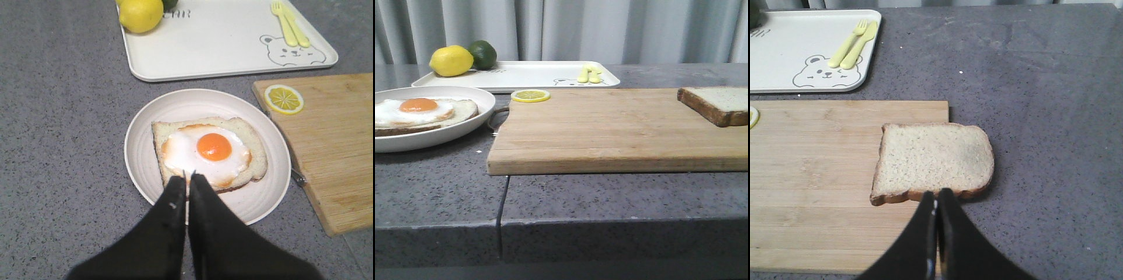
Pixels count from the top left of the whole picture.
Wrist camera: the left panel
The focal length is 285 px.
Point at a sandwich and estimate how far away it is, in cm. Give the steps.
Location: (209, 153)
Edge pixels: (157, 159), (264, 150)
Span in the image = sqrt((264 - 157)**2 + (159 - 150)**2) = 107 px
Physical span ~ 13.3 cm
Depth = focal length * physical span / span in the image = 285 * 13.3 / 107 = 35.4 cm
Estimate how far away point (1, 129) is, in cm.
35.1
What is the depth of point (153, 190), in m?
0.32
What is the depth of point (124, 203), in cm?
31.3
